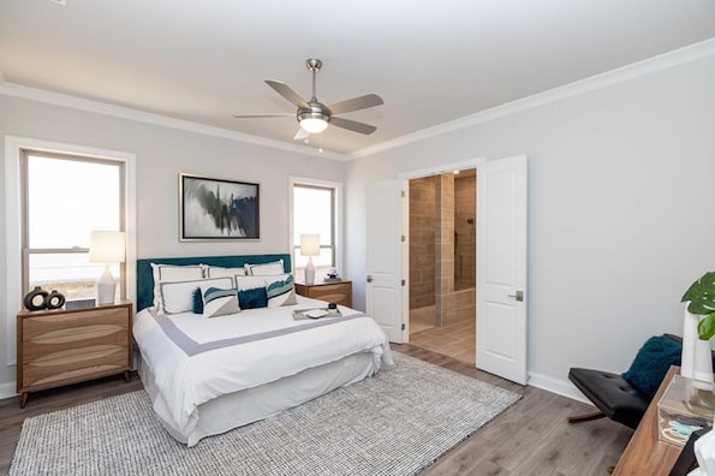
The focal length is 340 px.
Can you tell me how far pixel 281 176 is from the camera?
4.98 metres

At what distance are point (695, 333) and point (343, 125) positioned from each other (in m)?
2.59

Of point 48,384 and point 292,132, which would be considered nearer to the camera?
point 48,384

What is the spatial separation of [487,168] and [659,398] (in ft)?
8.42

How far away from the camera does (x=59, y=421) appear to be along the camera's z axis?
8.86ft

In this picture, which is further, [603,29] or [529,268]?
[529,268]

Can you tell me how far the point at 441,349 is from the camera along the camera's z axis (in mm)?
4458

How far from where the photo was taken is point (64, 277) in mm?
3518

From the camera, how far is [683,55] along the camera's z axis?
2.47 meters

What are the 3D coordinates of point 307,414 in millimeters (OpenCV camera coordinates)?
(-418, 1468, 2803)

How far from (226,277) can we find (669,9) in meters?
4.37

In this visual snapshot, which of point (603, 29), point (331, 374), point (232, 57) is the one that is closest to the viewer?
point (603, 29)

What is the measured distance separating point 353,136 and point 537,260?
9.03 feet

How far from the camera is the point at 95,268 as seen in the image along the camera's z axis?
12.1 feet

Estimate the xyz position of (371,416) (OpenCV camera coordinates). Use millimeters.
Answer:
(120, 1464, 2745)

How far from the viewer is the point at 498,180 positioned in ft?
11.7

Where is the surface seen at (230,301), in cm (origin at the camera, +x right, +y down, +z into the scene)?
(-127, 63, 340)

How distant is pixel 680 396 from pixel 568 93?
2.62 meters

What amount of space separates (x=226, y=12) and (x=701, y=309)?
307 centimetres

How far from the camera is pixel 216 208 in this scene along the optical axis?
439 centimetres

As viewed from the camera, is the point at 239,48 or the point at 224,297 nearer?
the point at 239,48

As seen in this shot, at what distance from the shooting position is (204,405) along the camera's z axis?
2445 millimetres

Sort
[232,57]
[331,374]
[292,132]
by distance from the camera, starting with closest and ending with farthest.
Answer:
1. [232,57]
2. [331,374]
3. [292,132]
